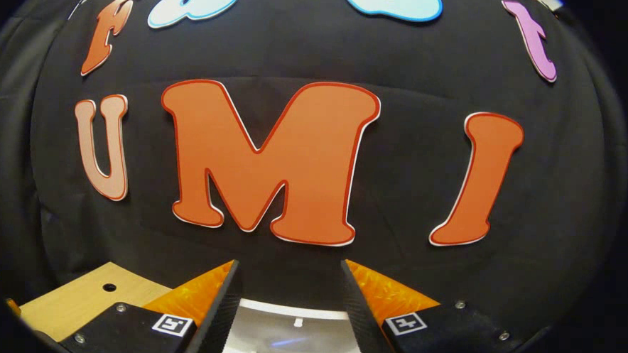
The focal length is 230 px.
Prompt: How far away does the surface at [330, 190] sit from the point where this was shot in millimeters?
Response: Roughly 317 millimeters.

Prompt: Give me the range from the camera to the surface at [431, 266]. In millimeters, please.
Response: Roughly 343 millimeters.

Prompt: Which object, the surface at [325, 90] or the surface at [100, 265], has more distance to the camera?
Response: The surface at [100, 265].

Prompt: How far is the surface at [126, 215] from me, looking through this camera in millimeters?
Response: Roughly 376 millimeters.

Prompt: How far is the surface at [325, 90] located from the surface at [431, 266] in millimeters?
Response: Roughly 360 millimeters.

